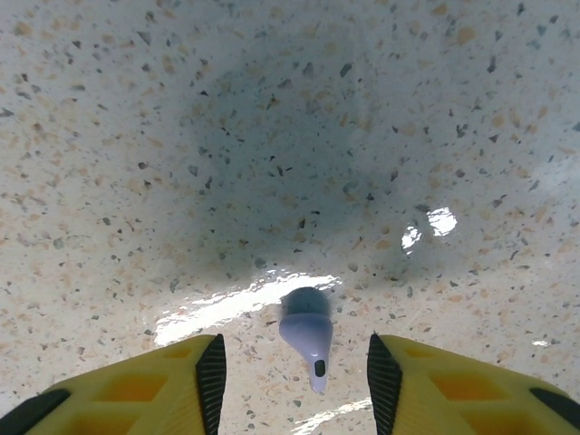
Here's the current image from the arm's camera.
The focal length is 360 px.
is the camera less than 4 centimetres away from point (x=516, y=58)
No.
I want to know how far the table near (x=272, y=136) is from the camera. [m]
0.094 metres.
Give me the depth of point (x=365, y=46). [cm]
8.6 centimetres.
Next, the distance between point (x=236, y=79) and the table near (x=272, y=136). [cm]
1.7 centimetres.
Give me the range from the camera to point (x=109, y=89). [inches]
3.6 inches.
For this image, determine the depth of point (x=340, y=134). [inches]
3.7 inches.
